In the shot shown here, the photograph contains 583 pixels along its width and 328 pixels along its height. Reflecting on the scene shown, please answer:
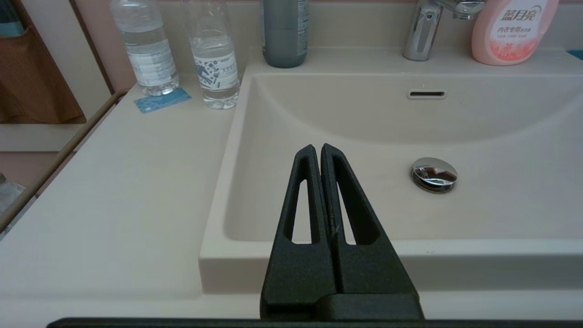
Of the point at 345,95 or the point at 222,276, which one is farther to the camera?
the point at 345,95

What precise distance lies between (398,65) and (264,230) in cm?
35.7

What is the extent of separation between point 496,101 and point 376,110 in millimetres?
198

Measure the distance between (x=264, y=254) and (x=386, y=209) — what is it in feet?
0.797

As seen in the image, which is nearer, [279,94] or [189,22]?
[189,22]

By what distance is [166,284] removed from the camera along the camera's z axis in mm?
265

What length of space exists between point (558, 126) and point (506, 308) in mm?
395

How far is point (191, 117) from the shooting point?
0.458 meters

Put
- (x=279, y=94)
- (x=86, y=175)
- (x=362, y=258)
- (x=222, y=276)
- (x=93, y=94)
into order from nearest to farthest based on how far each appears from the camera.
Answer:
(x=362, y=258), (x=222, y=276), (x=86, y=175), (x=279, y=94), (x=93, y=94)

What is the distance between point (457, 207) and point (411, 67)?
0.237 m

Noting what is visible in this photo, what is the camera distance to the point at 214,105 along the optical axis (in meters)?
0.471

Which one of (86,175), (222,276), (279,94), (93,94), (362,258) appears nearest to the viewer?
(362,258)

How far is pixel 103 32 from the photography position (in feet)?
1.702

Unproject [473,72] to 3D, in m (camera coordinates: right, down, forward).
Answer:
(0.294, -0.156, 0.474)

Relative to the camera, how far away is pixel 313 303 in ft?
0.230

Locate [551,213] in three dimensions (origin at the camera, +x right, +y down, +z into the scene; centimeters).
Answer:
(35.0, 6.0, 39.5)

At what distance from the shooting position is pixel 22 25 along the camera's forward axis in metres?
0.490

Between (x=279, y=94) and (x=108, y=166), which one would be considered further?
(x=279, y=94)

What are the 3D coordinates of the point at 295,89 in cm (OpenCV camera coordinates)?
(0.5, -12.8, 47.2)

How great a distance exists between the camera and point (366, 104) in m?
0.486

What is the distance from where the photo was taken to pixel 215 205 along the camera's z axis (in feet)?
0.805

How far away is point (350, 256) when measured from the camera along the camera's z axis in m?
0.081

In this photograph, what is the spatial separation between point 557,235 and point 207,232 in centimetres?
42.4
